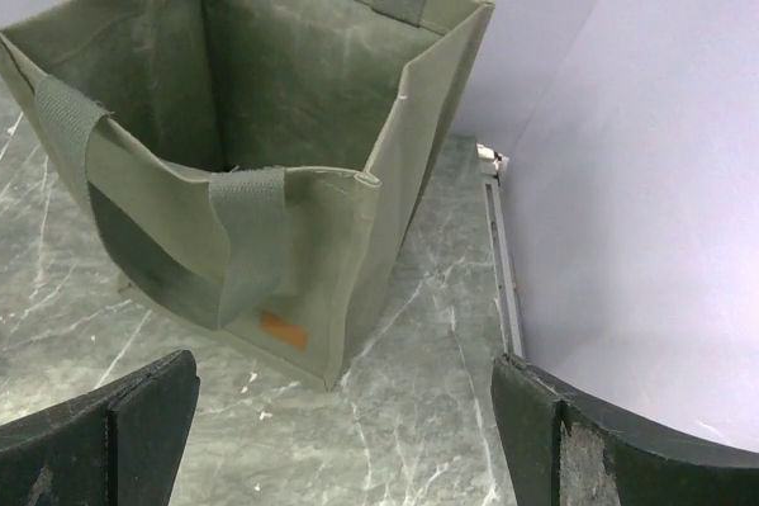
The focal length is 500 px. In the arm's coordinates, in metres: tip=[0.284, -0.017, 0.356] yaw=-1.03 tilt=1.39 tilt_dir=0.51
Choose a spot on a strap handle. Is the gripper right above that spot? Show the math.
Strap handle: pixel (247, 199)
Where the gripper would land: (305, 503)
Offset right in the picture ≈ -0.047 m
Offset up in the picture ≈ 0.114 m
Picture right, in the arm's axes = (cos(yaw), sin(yaw)) = (cos(-1.03), sin(-1.03)) = (0.515, -0.857)
Picture up, in the arm's axes = (-sin(yaw), cos(yaw)) = (0.857, 0.515)
Move = offset right × picture right + offset up × picture up = -0.047 × (0.515, -0.857) + 0.114 × (0.857, 0.515) = (0.073, 0.099) m
Goal = tip + move = (0.284, -0.017) + (0.073, 0.099) = (0.357, 0.082) m
Distance to move = √(0.073² + 0.099²) = 0.123 m
Lined up (within 0.02 m)? 0.123 ≥ 0.02, so no
